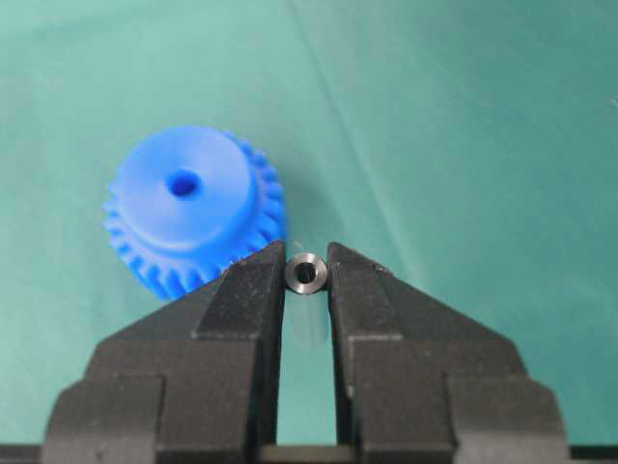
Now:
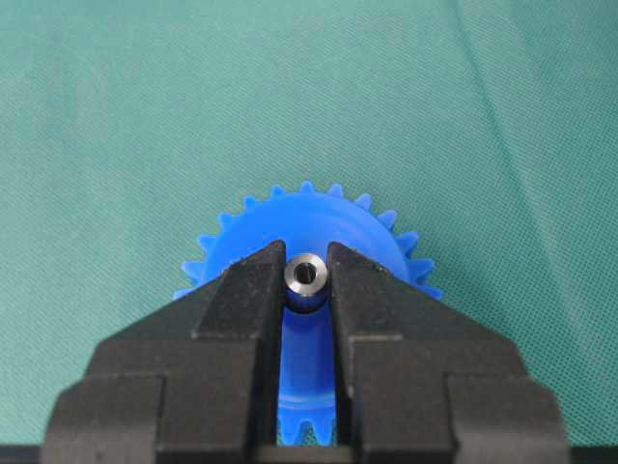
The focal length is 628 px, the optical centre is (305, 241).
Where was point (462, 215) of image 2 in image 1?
[308, 150]
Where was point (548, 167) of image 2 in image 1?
[367, 114]
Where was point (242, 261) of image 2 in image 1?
on the gripper
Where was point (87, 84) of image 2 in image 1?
[43, 92]
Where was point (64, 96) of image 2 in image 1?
[27, 101]
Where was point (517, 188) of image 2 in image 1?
[345, 130]
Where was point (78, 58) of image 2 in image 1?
[36, 75]
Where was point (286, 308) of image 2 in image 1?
moved
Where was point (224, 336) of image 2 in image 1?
on the gripper
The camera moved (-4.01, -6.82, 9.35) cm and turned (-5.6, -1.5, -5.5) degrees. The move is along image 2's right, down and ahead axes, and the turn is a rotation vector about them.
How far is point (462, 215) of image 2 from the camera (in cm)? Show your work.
In image 1: (308, 150)
Lens distortion: small
With the camera's turn undone = (308, 150) rotated by (5.6, 1.5, 5.5) degrees = (337, 88)
Disparity in y = 88 - 215 = -127 px
Pixels from centre = 88 - 241 = -153 px
Depth = (focal length × move down - pixels from centre × move ahead) / disparity = (628 × (-6.82) - (-153) × 9.35) / (-127) = (-4282.96 - (-1430.55)) / (-127) = -2852.41 / (-127) = 22.5 cm
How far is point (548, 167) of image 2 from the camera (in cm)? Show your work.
In image 1: (367, 114)
Lens distortion: small
With the camera's turn undone = (367, 114) rotated by (5.6, 1.5, 5.5) degrees = (401, 56)
Disparity in x = 401 - 548 = -147 px
Pixels from centre = 401 - 305 = 96 px
Depth = (focal length × move right - pixels from centre × move ahead) / disparity = (628 × (-4.01) - 96 × 9.35) / (-147) = (-2518.28 - 897.6) / (-147) = -3415.88 / (-147) = 23.2 cm
